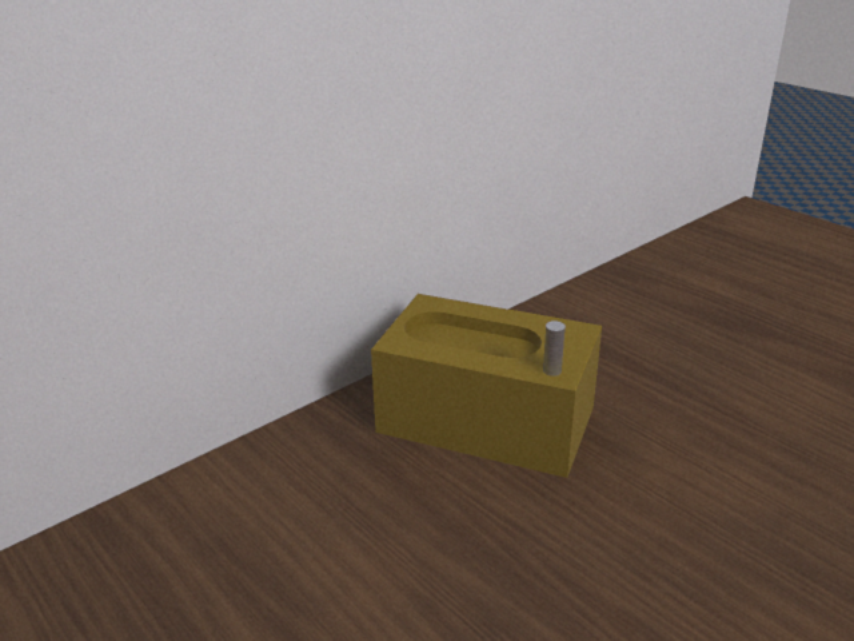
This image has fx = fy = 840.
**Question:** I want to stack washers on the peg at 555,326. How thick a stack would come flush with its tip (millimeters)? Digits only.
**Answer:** 25

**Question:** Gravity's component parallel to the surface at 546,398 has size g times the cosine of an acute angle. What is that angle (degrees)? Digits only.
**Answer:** 0

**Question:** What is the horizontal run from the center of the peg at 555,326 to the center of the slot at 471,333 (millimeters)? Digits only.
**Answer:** 51

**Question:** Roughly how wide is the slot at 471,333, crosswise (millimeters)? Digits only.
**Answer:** 31

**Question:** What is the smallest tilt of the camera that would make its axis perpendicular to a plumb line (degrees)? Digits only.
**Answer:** 30

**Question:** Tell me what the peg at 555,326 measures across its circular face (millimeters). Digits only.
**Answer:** 9

